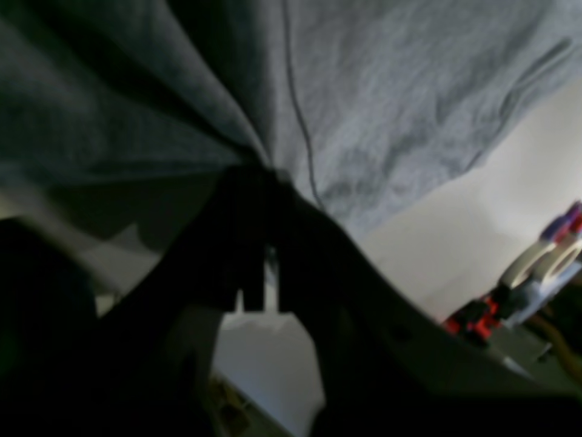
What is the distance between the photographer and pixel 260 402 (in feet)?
1.133

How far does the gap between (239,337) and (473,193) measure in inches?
9.96

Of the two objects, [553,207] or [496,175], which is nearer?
[496,175]

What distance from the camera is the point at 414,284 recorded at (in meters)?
0.410

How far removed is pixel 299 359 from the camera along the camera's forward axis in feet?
1.097

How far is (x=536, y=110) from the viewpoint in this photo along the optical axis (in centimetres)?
25.7

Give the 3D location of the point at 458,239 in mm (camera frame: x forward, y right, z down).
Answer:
(390, 187, 24)

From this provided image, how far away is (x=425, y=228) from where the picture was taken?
1.020ft

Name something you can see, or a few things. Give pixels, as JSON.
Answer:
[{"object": "T-shirt", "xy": [410, 97]}]

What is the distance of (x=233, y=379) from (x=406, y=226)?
0.622 ft

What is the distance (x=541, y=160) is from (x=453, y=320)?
0.402m

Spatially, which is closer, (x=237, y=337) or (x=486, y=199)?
(x=237, y=337)

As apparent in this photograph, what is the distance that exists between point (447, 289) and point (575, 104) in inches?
11.28

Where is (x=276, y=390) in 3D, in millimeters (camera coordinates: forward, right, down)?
(354, -17, 184)

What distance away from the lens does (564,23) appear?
0.631ft

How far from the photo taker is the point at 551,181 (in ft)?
1.526

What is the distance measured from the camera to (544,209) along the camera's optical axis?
0.548m
